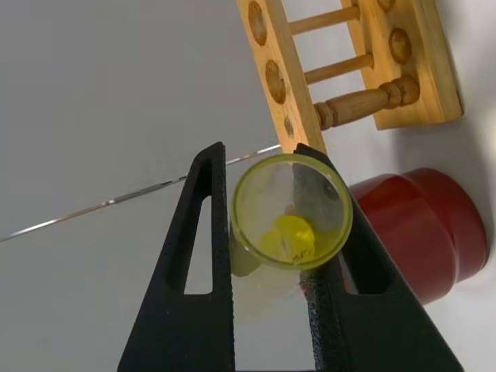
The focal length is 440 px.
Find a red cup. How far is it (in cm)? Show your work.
Pixel: (416, 205)
Endpoints: (397, 174), (463, 279)
Size in pixels = √((463 − 397)² + (279 − 174)²) = 124 px
Real size ≈ 6.7 cm
Distance from the camera = focal length × real size / size in pixels = 440 × 6.7 / 124 = 23.8 cm
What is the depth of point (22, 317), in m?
0.399
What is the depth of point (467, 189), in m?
0.242
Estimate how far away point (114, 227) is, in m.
0.411
